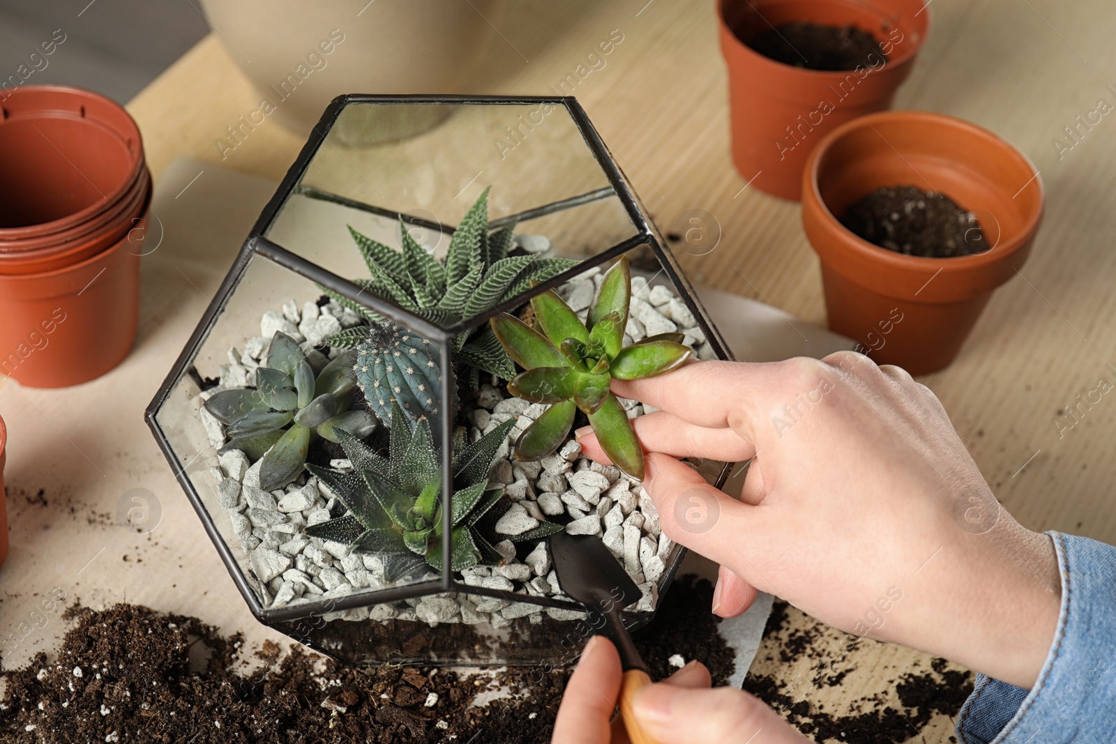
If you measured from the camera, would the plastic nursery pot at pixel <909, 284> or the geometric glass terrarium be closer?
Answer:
the geometric glass terrarium
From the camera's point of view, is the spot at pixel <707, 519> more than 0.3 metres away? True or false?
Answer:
true
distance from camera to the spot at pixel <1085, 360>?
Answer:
around 0.586 metres
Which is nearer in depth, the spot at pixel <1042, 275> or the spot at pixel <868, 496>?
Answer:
the spot at pixel <868, 496>
